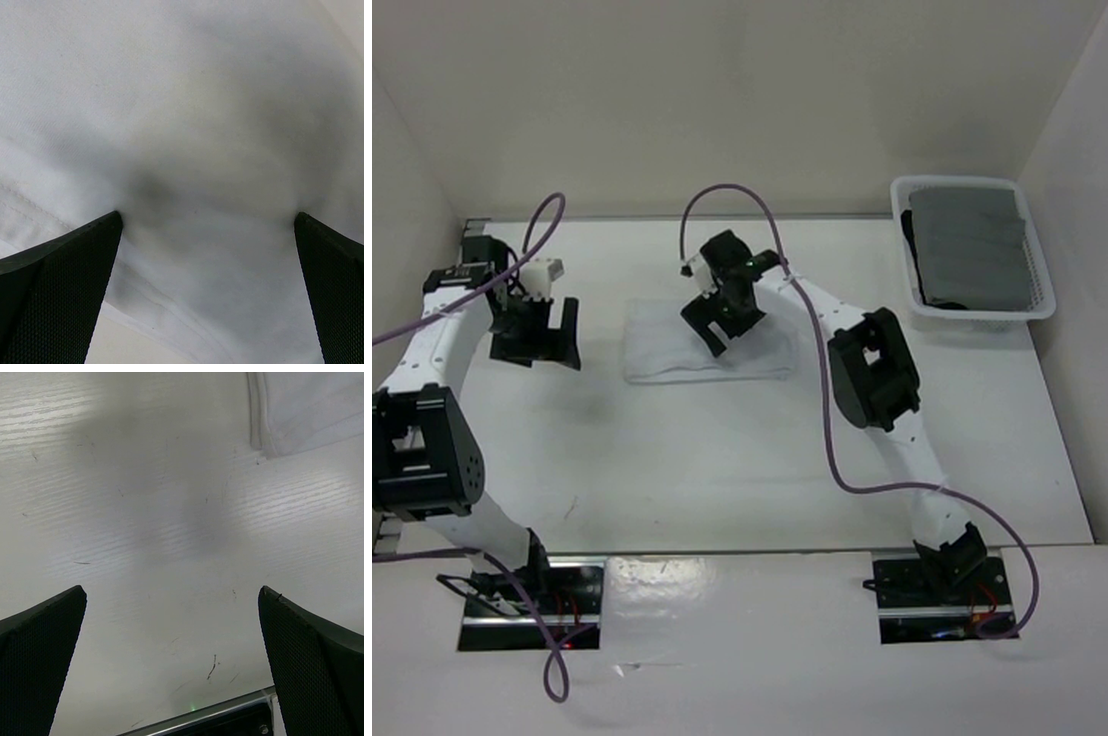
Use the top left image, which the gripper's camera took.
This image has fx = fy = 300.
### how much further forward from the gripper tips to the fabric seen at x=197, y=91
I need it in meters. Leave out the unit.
0.023

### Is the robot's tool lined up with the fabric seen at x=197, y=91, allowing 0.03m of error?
nope

